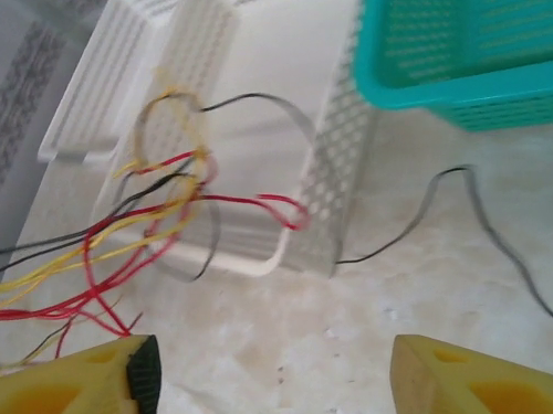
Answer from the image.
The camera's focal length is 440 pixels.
The separation between the fingertips and the teal basket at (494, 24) measures 34.7 centimeters.
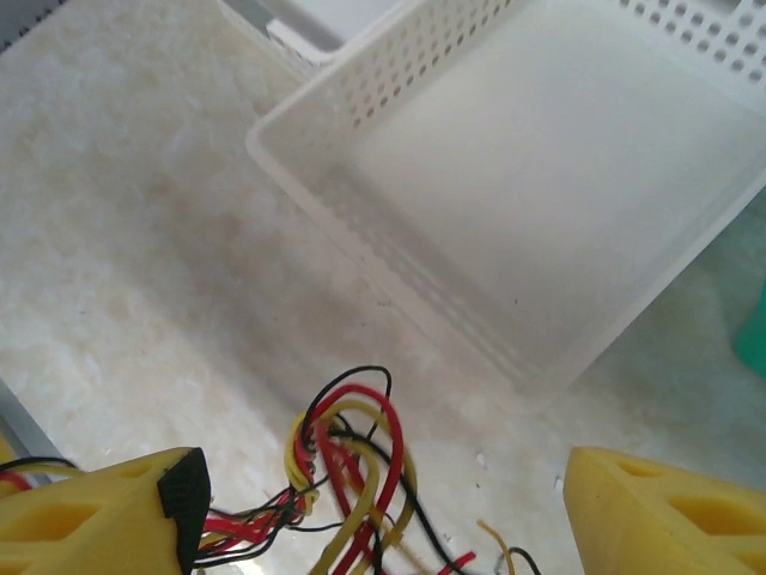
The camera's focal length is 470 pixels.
The separation between the fingertips and the outer white basket at (522, 162) measures 33.3 centimeters.
